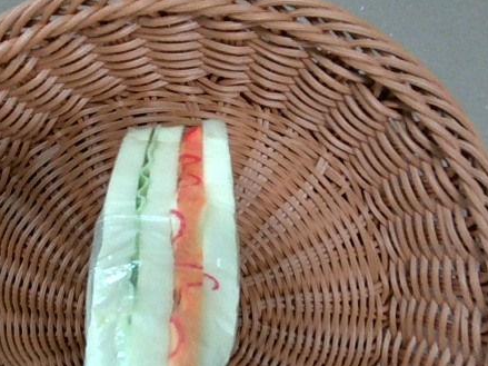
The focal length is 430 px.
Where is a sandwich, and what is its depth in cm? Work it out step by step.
Position in the image: (161, 296)
Endpoints: (87, 303), (236, 314)
Size in the image = sqrt((236 - 87)^2 + (314 - 303)^2) = 149 px
Real size: about 5.0 cm
Depth = focal length * real size / size in the image = 430 * 5.0 / 149 = 14.4 cm
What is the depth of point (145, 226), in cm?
15.6
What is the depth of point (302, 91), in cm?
19.2
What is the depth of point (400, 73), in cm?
16.4
